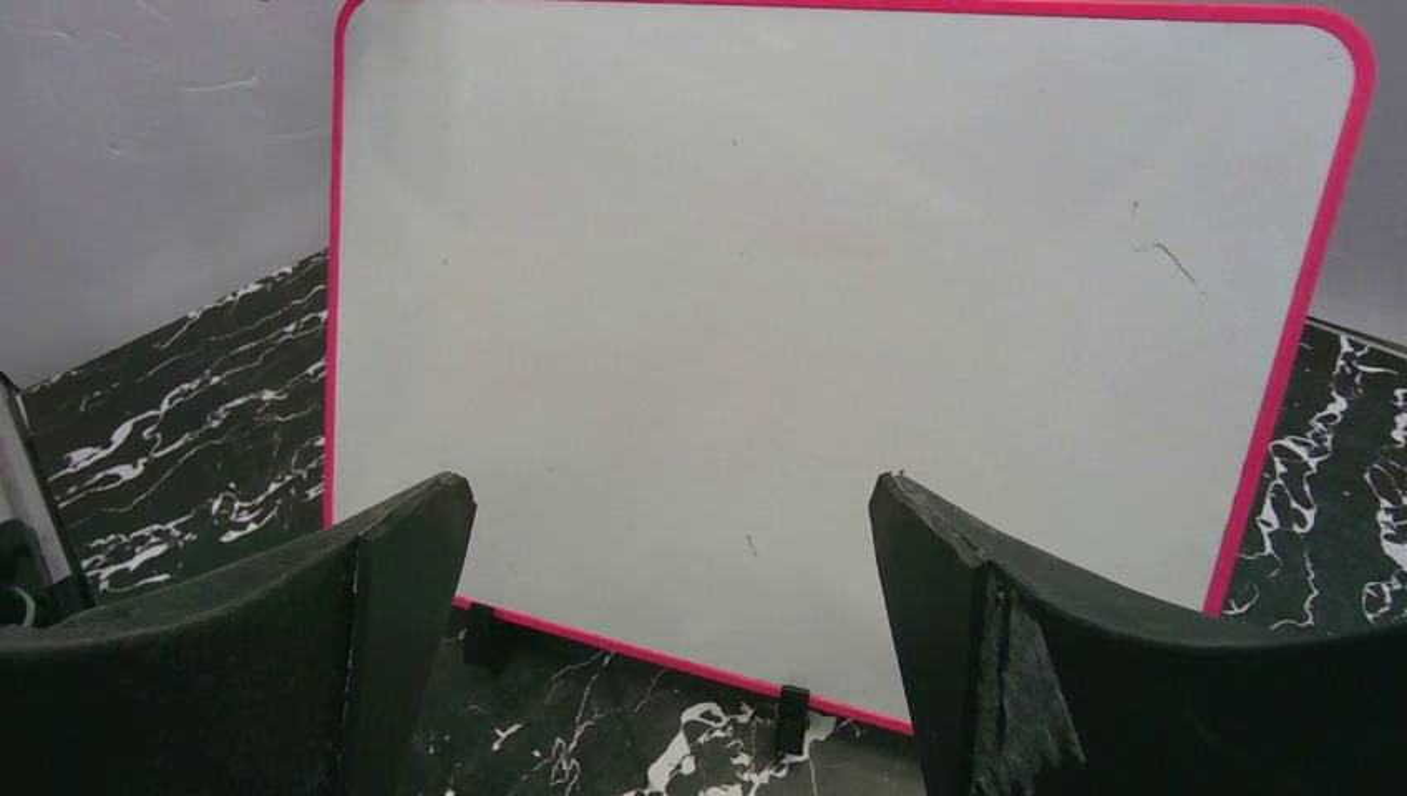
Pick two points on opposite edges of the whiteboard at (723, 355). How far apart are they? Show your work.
Physical span ≈ 40.2 cm
Opposite edges: (332, 348), (1286, 367)
Apparent span = √((1286 - 332)² + (367 - 348)²) = 954 px
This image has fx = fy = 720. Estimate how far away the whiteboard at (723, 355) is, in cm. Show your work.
Depth = focal length × physical span / apparent span = 720 × 40.2 / 954 = 30.3 cm
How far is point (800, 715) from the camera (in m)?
0.320
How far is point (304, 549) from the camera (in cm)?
9.8
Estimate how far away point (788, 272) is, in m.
0.294
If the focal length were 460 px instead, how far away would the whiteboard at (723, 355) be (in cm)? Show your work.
Depth = focal length × physical span / apparent span = 460 × 40.2 / 954 = 19.4 cm
